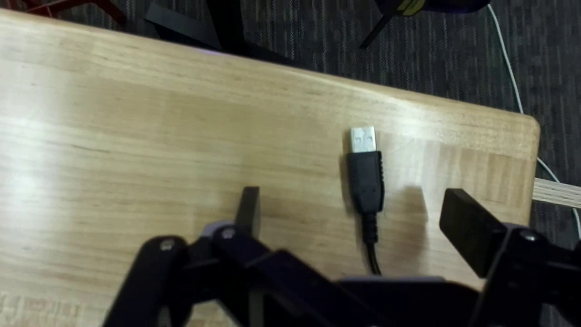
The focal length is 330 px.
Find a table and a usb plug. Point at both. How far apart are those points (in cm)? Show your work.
Table: at (150, 150), depth ≈ 16.1 cm
Usb plug: at (365, 179), depth ≈ 16.0 cm
Difference in the image plane ≈ 10.5 cm
Depth difference = 16.1 − 16.0 = 0.1 cm
Distance = √(difference in the image plane² + depth difference²) = √(10.5² + 0.1²) = 10.5 cm
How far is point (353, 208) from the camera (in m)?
0.17
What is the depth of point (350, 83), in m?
0.17
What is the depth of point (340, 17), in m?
1.23
